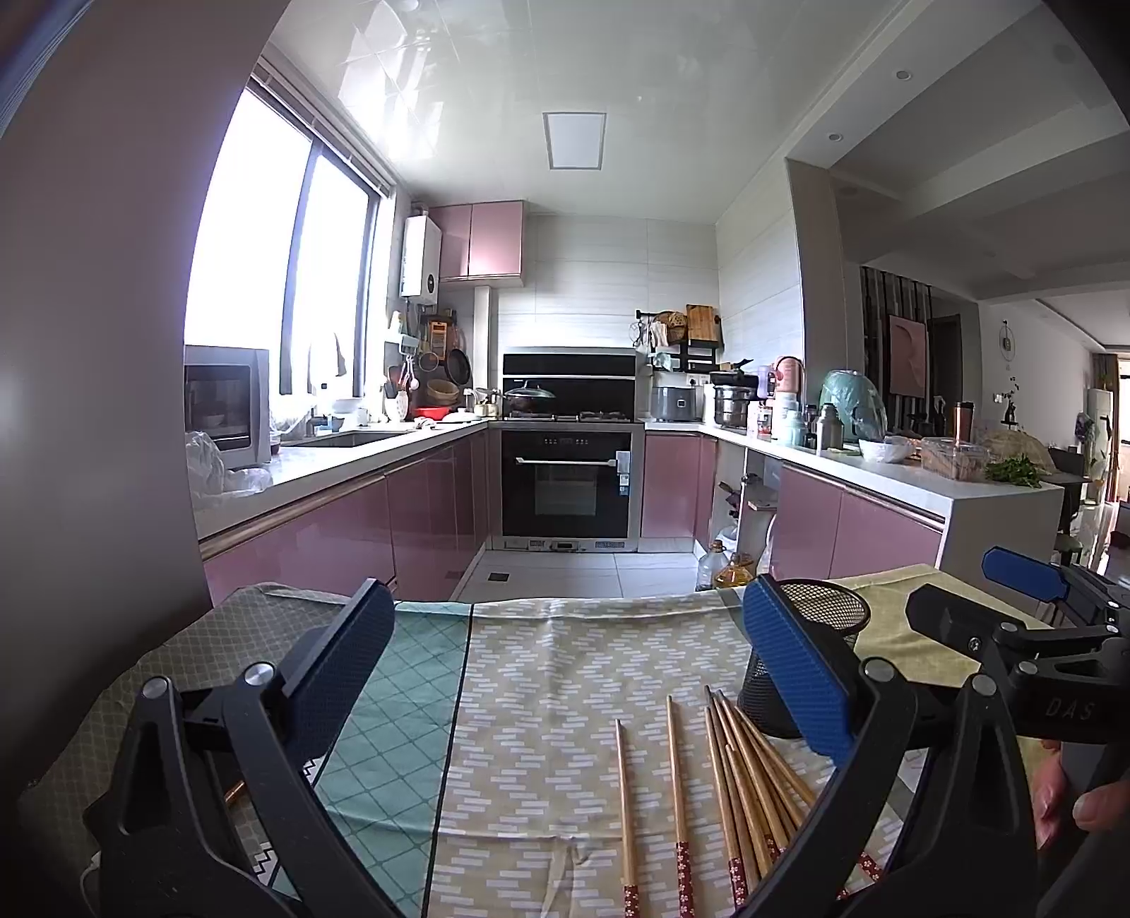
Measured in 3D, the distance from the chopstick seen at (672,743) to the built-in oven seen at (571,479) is 2.31 m.
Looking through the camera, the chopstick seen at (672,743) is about 0.25 m away.
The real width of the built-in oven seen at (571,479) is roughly 0.83 m.
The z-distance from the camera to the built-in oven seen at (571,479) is 2.55 m.
